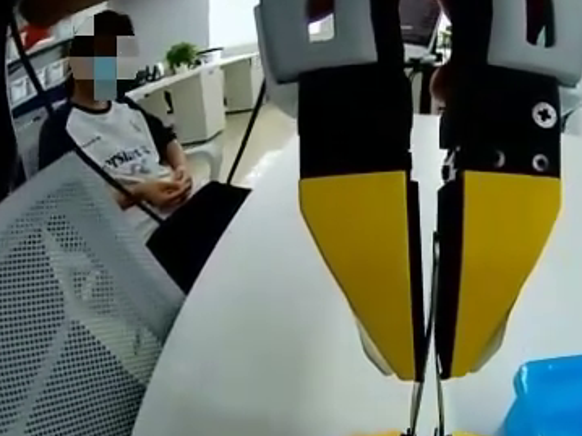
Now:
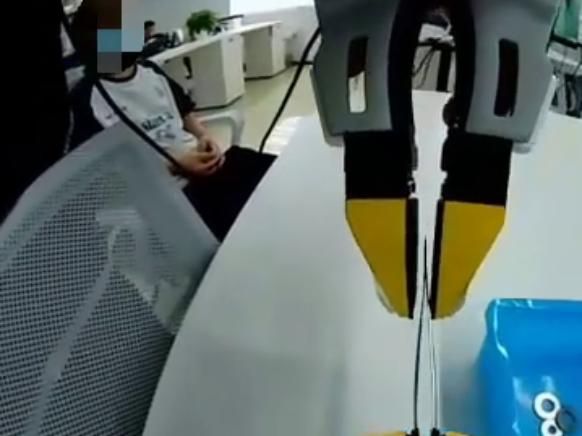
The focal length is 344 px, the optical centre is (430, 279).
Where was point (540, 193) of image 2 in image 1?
hidden
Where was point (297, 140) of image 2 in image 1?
[274, 173]
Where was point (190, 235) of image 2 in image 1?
[149, 288]
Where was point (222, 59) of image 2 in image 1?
[202, 92]
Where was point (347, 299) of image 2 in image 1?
[335, 363]
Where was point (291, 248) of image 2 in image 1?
[265, 301]
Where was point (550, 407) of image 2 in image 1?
out of view
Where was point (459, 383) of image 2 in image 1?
out of view
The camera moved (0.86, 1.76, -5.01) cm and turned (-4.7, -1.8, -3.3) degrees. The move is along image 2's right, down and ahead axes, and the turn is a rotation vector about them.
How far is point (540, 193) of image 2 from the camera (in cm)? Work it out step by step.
In image 1: hidden, so can't triangulate
Depth ≈ 41.8 cm
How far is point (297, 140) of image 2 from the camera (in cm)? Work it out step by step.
In image 1: (274, 173)
Lens distortion: too large to triangulate
Depth ≈ 45.9 cm
